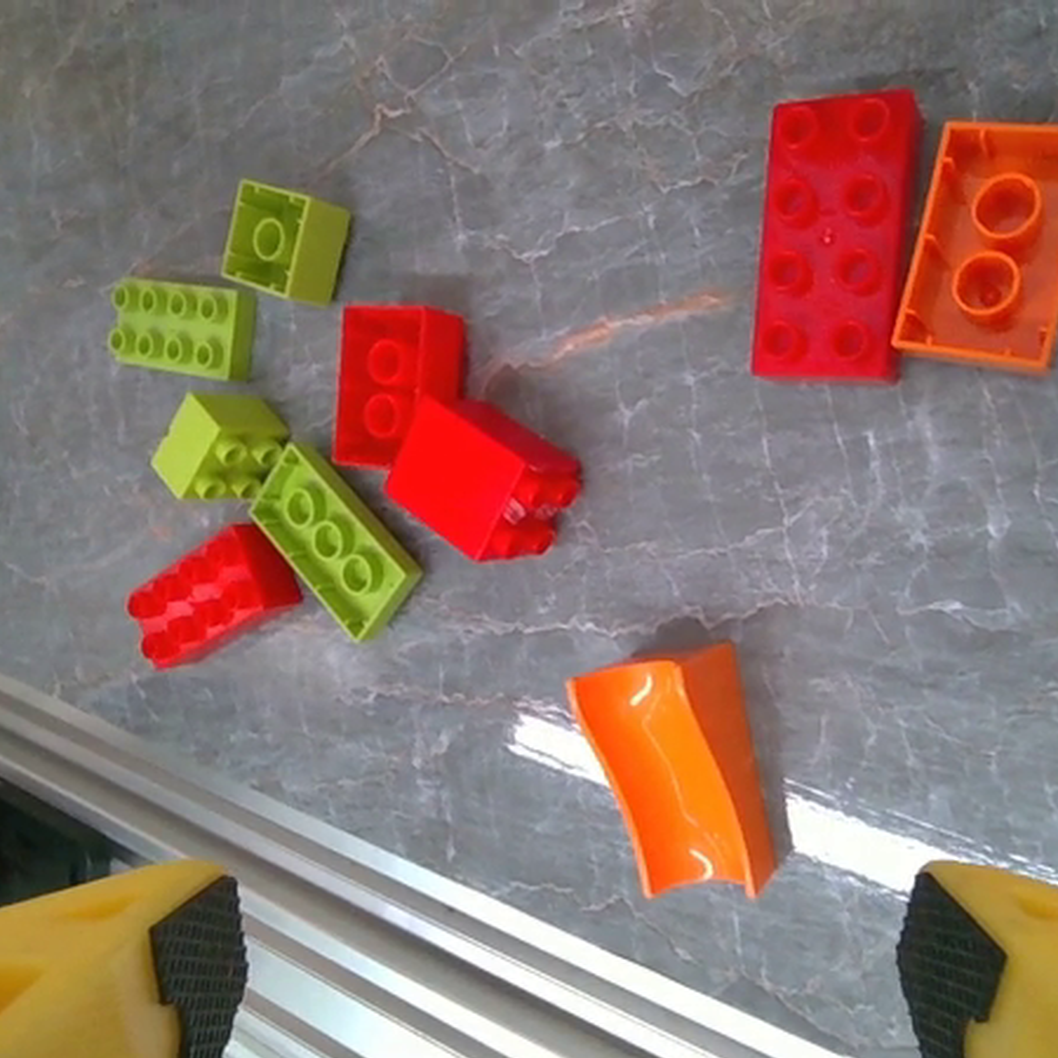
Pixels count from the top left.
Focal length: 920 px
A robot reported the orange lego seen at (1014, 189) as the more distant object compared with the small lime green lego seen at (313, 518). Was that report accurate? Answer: No.
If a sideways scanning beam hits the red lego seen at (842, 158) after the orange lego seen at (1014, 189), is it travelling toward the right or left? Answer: Left.
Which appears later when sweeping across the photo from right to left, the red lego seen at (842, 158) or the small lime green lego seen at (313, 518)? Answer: The small lime green lego.
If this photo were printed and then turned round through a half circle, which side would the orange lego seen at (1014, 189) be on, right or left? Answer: Left.
